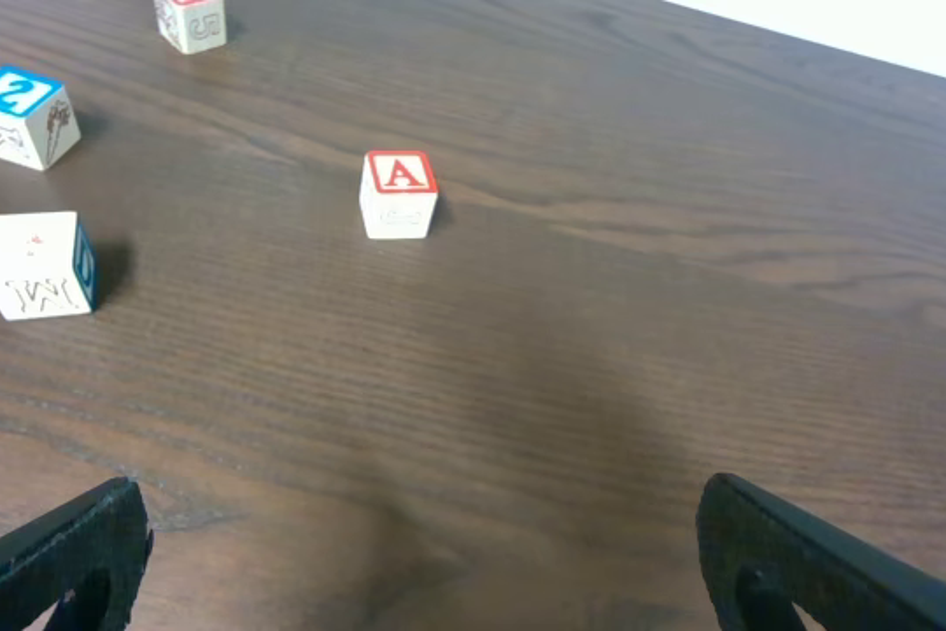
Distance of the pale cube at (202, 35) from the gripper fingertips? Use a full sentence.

The pale cube at (202, 35) sits 338 mm from the gripper's fingertips.

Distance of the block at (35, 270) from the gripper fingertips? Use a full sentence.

The block at (35, 270) sits 180 mm from the gripper's fingertips.

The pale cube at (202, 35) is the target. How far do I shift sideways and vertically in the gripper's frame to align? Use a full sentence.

The sideways and vertical offset from the gripper's axis to the pale cube at (202, 35) is 128 mm left and 82 mm up.

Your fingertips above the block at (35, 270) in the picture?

No.

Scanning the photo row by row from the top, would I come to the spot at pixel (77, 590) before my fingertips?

No.

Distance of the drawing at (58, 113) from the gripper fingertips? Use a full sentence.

The drawing at (58, 113) sits 265 mm from the gripper's fingertips.

